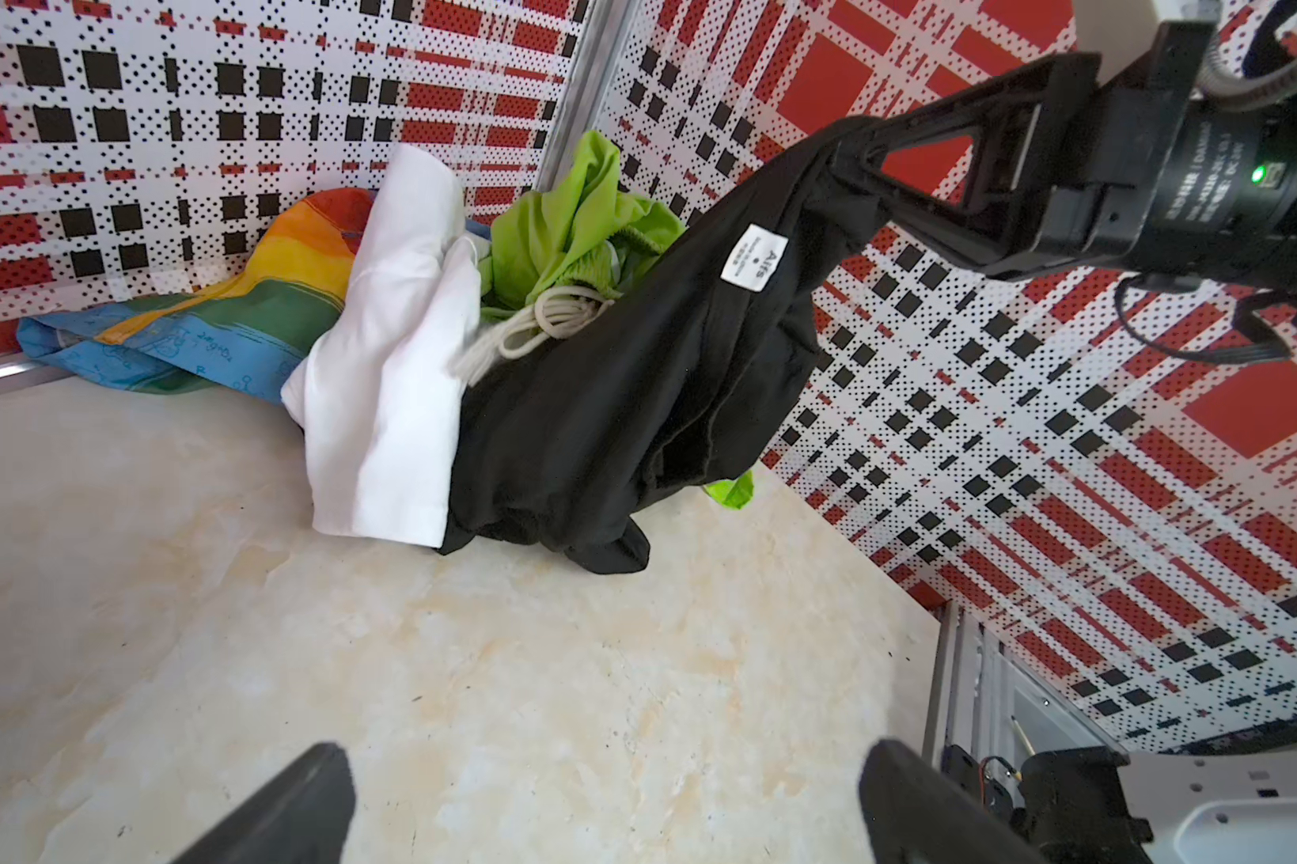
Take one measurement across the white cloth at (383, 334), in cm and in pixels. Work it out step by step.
Actual size ~ 26.6 cm
Endpoints: (351, 535), (413, 146)
Size in the image = sqrt((413 - 351)**2 + (535 - 146)**2) = 394 px
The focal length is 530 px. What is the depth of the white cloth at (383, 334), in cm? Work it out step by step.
Distance from the camera = focal length * actual size / size in the image = 530 * 26.6 / 394 = 35.8 cm
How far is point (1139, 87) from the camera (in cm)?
16.9
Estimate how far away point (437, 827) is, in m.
0.317
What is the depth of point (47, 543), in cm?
32.1
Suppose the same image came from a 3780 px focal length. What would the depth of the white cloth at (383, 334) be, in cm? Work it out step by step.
Distance from the camera = focal length * actual size / size in the image = 3780 * 26.6 / 394 = 255.2 cm
